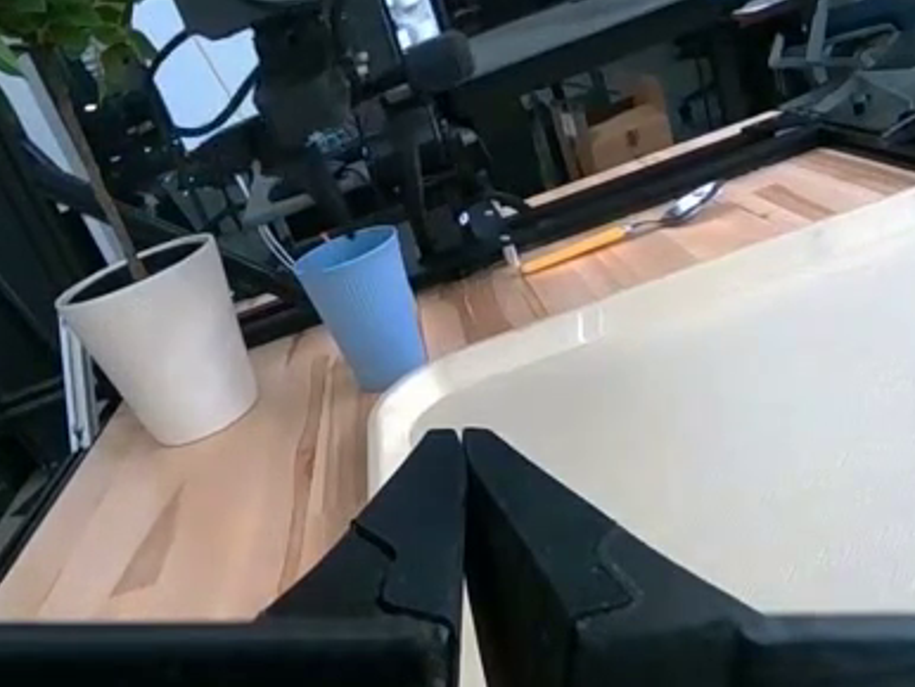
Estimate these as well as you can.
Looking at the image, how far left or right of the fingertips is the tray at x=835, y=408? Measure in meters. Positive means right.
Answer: 0.210
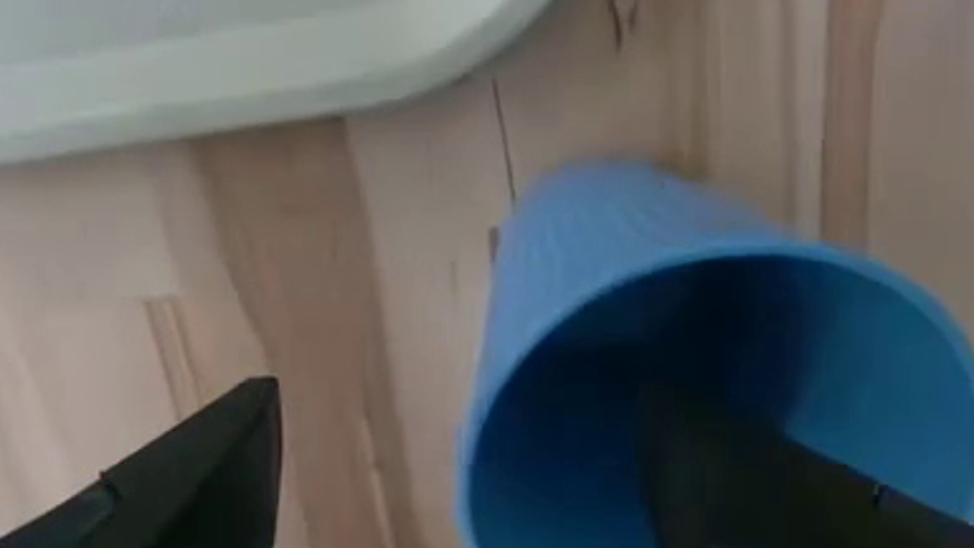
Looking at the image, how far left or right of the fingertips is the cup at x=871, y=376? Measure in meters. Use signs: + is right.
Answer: 0.072
